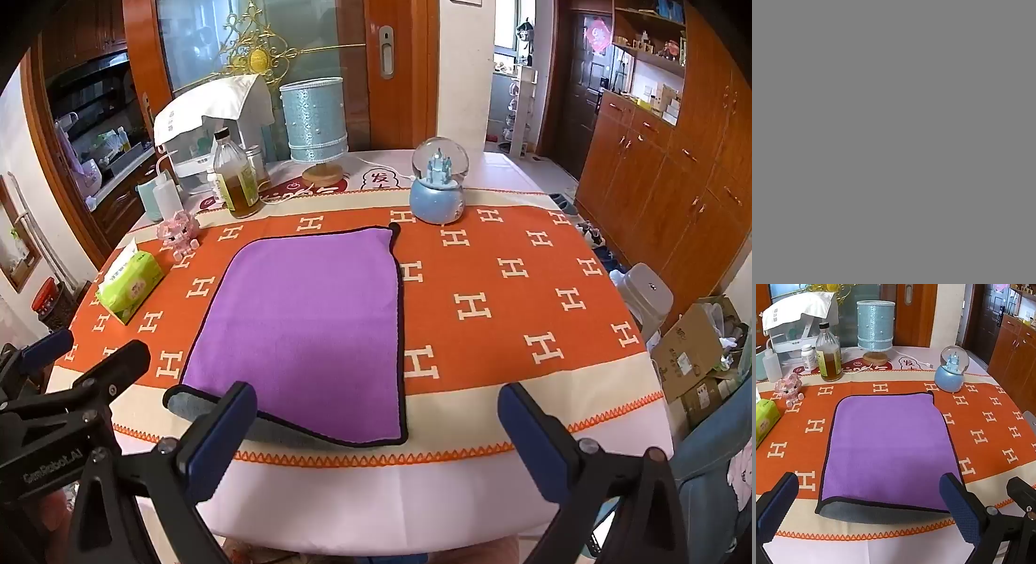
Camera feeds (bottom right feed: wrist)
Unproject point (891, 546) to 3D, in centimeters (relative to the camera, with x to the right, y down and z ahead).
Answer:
(0.1, 20.9, 23.2)

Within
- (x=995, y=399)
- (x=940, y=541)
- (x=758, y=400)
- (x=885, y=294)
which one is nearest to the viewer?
(x=940, y=541)

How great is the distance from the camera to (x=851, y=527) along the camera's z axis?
245 millimetres

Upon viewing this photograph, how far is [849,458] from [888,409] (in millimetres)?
175

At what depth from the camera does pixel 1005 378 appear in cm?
182.3

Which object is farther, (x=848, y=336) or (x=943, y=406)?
(x=848, y=336)

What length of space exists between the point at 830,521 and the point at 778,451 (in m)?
0.211

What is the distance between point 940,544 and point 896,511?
11.1 centimetres

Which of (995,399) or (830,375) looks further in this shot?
(995,399)

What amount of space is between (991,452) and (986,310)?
3.308 m

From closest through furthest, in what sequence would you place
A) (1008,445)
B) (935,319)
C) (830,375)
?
(1008,445) < (830,375) < (935,319)

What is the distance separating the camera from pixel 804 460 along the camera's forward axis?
31.9 cm

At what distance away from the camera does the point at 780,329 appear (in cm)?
49.6

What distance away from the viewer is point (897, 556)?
0.221 meters

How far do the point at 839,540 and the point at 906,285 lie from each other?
934 mm

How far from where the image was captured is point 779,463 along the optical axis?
0.301 m

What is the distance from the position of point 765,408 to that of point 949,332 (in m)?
0.905

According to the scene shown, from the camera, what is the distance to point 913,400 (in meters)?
0.482

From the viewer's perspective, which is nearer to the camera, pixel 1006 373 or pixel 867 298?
pixel 867 298

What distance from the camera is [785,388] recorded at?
1.271 ft

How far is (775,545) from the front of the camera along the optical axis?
18.4 cm

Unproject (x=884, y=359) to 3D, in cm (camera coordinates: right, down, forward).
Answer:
(-3.9, -25.7, 63.6)

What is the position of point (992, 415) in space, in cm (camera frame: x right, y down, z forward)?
(33.0, -2.9, 50.2)
